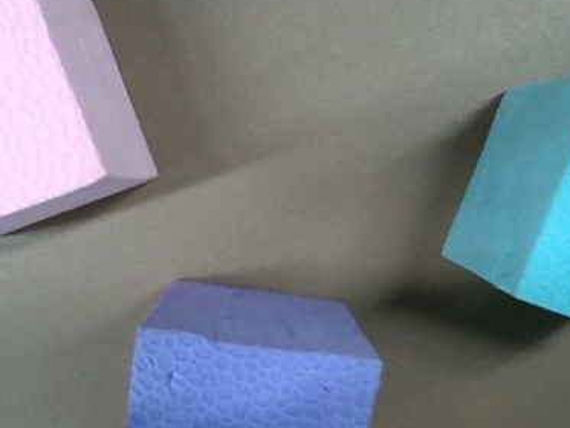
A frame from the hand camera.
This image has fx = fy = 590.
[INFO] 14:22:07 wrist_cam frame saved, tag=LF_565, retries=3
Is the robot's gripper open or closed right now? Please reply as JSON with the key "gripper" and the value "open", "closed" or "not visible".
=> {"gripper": "not visible"}
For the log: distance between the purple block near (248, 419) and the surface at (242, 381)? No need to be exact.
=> 1 cm.
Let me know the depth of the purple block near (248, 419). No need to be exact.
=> 14 cm.
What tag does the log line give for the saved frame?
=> LF_565
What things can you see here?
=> Pink, teal and bluish-purple textured blocks on a brownish surface
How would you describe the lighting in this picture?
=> Dim and uneven, with soft shadows
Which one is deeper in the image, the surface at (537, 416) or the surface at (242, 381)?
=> The surface at (537, 416).
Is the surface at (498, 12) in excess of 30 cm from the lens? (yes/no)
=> No.
